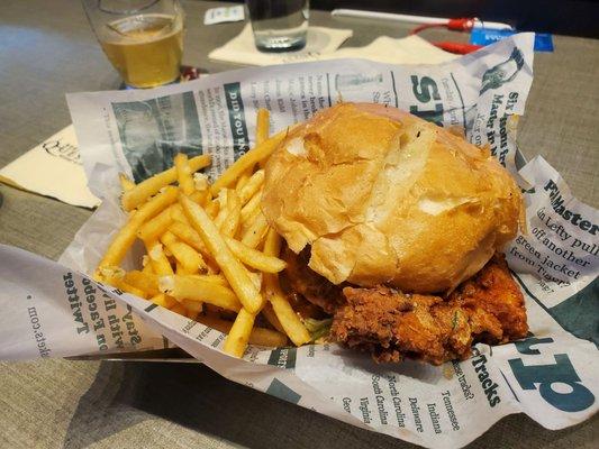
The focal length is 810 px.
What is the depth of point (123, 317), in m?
0.34
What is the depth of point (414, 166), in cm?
35.2
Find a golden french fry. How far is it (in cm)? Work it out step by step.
Pixel: (224, 256)
Opposite edges: (183, 195), (257, 310)
Size in pixels = sqrt((257 - 183)^2 + (310 - 195)^2) = 137 px
Real size: about 6.2 cm
Depth = focal length * real size / size in pixels = 810 * 6.2 / 137 = 36.7 cm
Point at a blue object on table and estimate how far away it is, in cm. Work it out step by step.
Pixel: (502, 34)
Opposite edges: (470, 34), (552, 42)
Size in pixels = sqrt((552 - 470)^2 + (42 - 34)^2) = 82 px
Real size: about 6.4 cm
Depth = focal length * real size / size in pixels = 810 * 6.4 / 82 = 63.2 cm
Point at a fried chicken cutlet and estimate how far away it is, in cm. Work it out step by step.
Pixel: (418, 313)
Opposite edges: (290, 284), (524, 320)
Size in pixels = sqrt((524 - 290)^2 + (320 - 284)^2) = 237 px
Real size: about 10.0 cm
Depth = focal length * real size / size in pixels = 810 * 10.0 / 237 = 34.2 cm
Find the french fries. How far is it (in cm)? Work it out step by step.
Pixel: (207, 247)
Opposite edges: (164, 171), (270, 346)
Size in pixels = sqrt((270 - 164)^2 + (346 - 171)^2) = 205 px
Real size: about 9.7 cm
Depth = focal length * real size / size in pixels = 810 * 9.7 / 205 = 38.3 cm
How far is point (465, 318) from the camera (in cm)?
34.4
